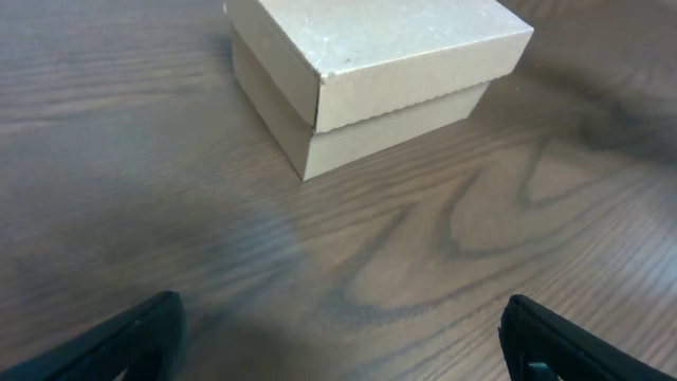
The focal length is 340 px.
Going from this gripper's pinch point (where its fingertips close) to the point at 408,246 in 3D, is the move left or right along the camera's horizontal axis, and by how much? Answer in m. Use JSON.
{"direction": "right", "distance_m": 0.054}

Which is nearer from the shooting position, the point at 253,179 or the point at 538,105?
the point at 253,179

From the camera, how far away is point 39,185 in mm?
251

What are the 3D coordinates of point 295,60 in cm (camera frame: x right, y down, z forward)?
(-2.8, -7.9, 20.8)

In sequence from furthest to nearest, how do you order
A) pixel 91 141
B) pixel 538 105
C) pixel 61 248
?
pixel 538 105 > pixel 91 141 > pixel 61 248

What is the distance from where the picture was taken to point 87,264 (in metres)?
0.221

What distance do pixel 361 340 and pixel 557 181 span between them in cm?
26.9

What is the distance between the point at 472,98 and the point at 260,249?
24.7cm

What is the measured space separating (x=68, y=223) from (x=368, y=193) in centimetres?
22.3

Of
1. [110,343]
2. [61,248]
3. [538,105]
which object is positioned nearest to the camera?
[110,343]

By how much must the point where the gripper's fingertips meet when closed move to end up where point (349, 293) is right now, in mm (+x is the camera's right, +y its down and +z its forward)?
(6, 38, 143)

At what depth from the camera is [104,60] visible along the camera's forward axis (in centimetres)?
35.3

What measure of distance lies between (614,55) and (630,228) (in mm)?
420

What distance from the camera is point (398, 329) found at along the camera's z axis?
0.748ft

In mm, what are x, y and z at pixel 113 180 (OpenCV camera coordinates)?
(-177, -8, 265)

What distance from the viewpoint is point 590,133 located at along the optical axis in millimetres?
419

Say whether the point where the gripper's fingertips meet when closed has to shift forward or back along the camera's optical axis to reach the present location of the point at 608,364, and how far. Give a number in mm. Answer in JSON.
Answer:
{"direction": "back", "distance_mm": 35}

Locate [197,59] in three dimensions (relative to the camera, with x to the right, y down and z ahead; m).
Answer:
(-0.161, -0.146, 0.381)

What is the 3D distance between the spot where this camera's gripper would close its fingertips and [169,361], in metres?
0.047

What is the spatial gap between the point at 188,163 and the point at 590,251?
1.165 feet

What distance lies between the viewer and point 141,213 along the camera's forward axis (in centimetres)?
25.1

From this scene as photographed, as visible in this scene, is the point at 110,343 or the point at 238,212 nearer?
the point at 110,343

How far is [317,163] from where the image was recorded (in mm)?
278

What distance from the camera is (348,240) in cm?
26.5

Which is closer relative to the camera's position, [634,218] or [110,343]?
[110,343]

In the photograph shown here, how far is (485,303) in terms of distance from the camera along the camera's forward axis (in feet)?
0.821

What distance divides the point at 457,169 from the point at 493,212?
5.4cm
